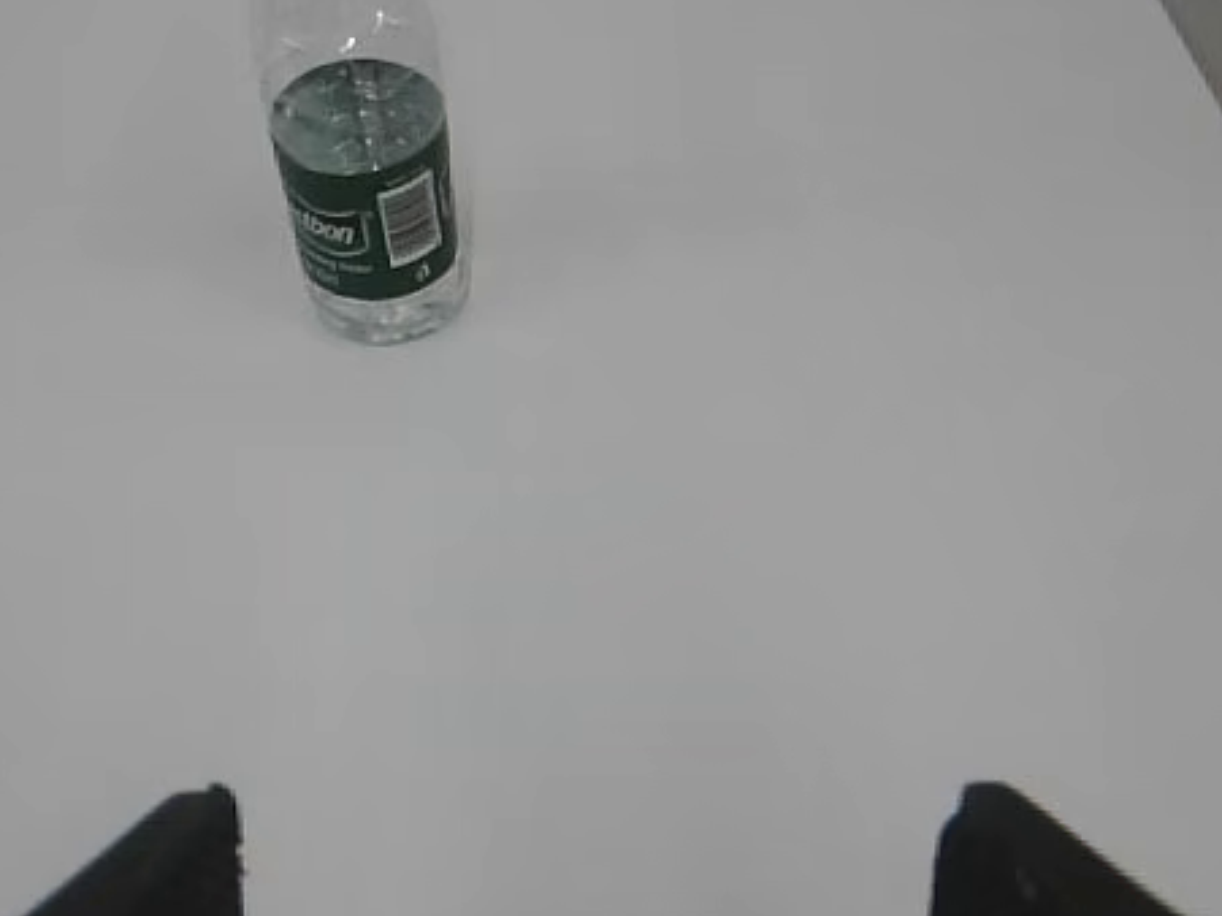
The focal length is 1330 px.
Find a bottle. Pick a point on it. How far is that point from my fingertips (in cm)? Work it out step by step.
Where the fingertips would meet: at (576, 831), depth ≈ 12.1 cm
Bottle: at (361, 158), depth ≈ 42.0 cm
Ahead = object depth - fingertip depth = 42.0 - 12.1 = 29.9 cm
Right of the fingertips ≈ -7.1 cm
Down from the fingertips ≈ -15.0 cm
Distance = sqrt(ahead^2 + right^2 + down^2) = sqrt(29.9^2 + (-7.1)^2 + (-15.0)^2) = 34.2 cm
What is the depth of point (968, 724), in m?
0.381
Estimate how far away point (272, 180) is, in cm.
53.6
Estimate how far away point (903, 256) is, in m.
0.501
